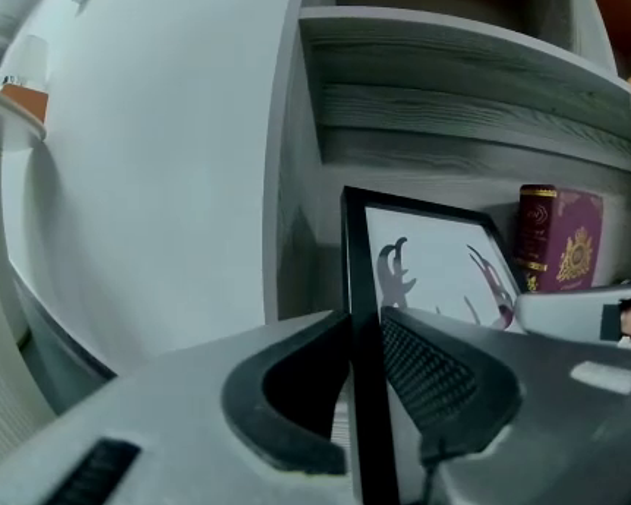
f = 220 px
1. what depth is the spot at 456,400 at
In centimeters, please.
5.6 cm.
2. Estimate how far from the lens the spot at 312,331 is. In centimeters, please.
9.3 cm.
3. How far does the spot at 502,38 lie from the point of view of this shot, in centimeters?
7.5 cm.
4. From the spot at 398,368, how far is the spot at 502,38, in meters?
0.228 m.
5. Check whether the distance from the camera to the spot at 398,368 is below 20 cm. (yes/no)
Yes.
